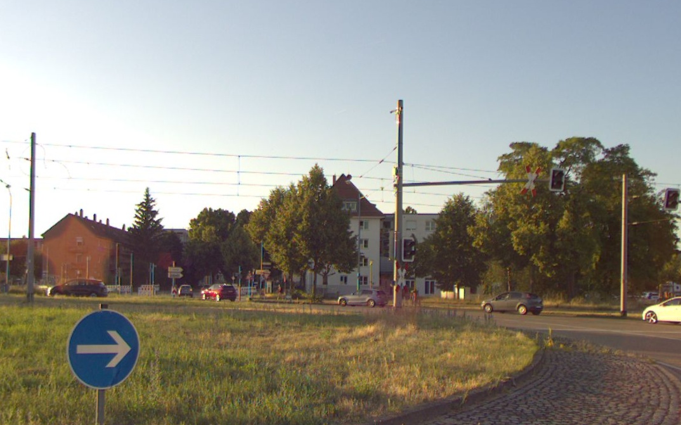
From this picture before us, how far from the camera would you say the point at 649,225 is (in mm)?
62142

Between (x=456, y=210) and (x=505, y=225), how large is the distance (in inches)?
487

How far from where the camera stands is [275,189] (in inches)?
2752

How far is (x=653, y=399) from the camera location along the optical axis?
800 cm

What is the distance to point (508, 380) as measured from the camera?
8548 millimetres

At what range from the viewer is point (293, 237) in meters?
56.9

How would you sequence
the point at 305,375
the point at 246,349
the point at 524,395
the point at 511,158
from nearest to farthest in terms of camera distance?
the point at 305,375, the point at 524,395, the point at 246,349, the point at 511,158

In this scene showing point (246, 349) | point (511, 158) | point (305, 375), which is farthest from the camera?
point (511, 158)

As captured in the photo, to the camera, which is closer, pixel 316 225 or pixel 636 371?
pixel 636 371

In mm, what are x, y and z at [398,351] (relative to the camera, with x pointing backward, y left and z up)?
(-10884, -987, -2323)

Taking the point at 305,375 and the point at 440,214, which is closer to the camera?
the point at 305,375

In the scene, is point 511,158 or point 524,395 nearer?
point 524,395

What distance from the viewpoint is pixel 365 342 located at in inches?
467

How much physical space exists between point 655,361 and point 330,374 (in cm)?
745

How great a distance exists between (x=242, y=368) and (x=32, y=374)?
248 cm

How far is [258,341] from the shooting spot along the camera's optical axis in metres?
11.0

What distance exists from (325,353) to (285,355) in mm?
1297

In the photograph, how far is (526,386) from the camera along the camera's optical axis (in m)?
8.50

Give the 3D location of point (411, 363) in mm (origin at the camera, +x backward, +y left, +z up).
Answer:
(-9172, -1008, -2129)

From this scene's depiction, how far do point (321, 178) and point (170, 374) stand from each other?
2064 inches

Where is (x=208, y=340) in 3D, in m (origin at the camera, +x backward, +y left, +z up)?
(-10.81, 2.36, -2.18)

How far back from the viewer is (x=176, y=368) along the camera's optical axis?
7.25m

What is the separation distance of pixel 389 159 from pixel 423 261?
92.9ft
